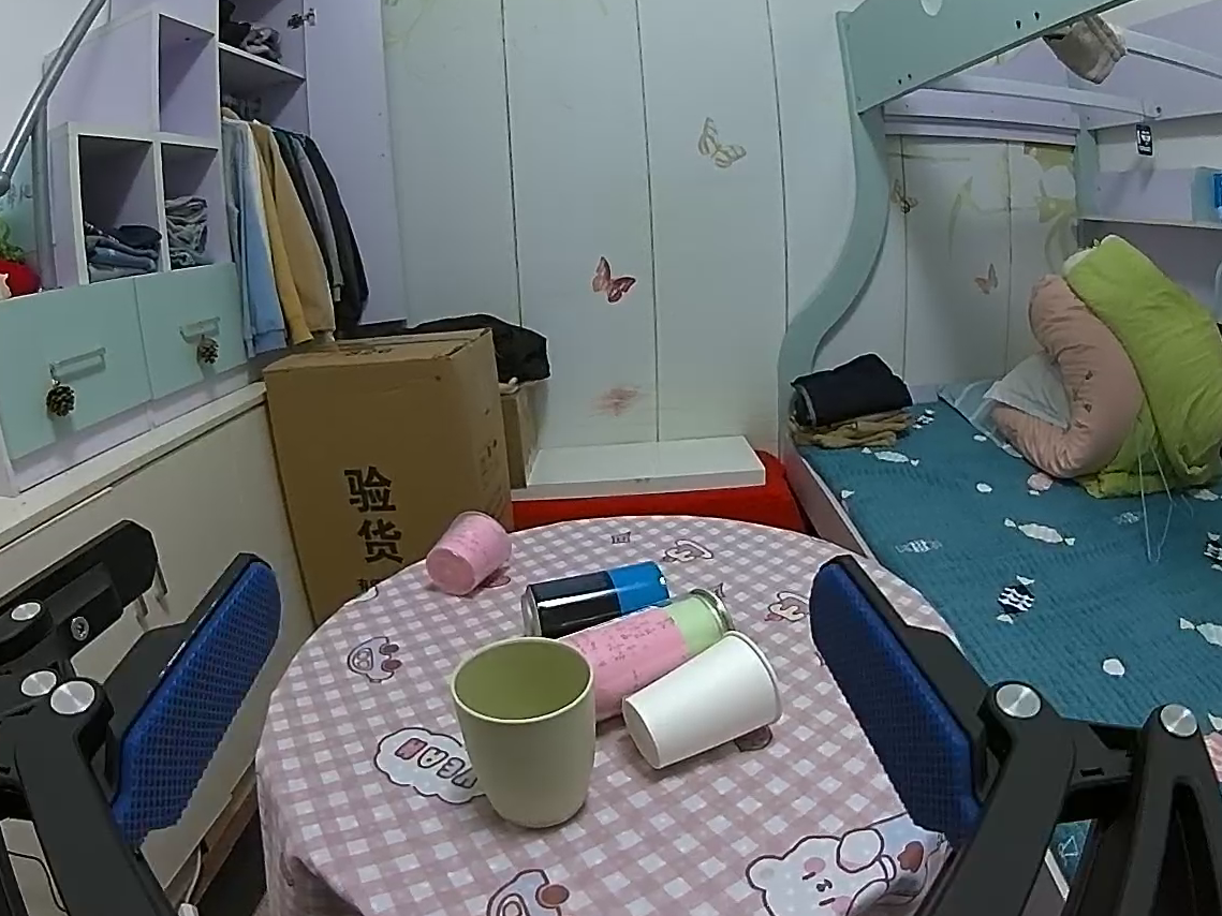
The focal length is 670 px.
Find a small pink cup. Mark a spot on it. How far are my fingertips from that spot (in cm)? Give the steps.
Where the fingertips would meet: pixel (544, 559), depth ≈ 12.9 cm
Small pink cup: pixel (466, 552), depth ≈ 60.9 cm
Ahead = object depth - fingertip depth = 60.9 - 12.9 = 48.0 cm
Right of the fingertips ≈ -7.0 cm
Down from the fingertips ≈ 13.0 cm
Distance = √(ahead² + right² + down²) = √(48.0² + (-7.0)² + 13.0²) = 50.2 cm
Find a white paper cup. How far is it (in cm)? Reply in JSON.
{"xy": [703, 699], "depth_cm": 36.1}
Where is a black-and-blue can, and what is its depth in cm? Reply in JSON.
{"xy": [595, 597], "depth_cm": 48.8}
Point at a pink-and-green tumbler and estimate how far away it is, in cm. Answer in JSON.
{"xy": [649, 644], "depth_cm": 41.6}
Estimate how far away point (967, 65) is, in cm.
99.1
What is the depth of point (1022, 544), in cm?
98.2
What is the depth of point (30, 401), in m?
0.793
